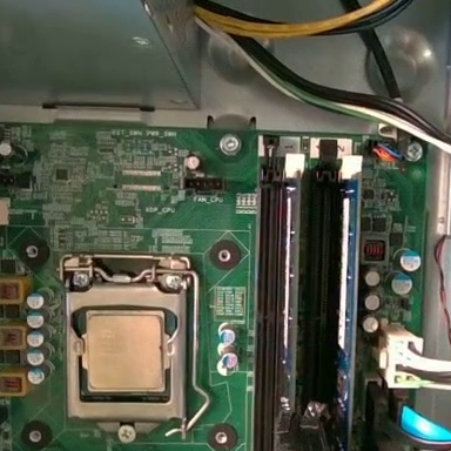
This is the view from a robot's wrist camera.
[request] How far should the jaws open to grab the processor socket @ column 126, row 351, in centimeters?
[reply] 3.0 centimeters
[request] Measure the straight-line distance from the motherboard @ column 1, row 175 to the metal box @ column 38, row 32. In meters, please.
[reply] 0.088 meters
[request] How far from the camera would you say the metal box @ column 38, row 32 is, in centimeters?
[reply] 10.9 centimeters
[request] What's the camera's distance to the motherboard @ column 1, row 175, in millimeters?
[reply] 179 millimeters
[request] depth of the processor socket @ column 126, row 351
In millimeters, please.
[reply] 181 millimeters
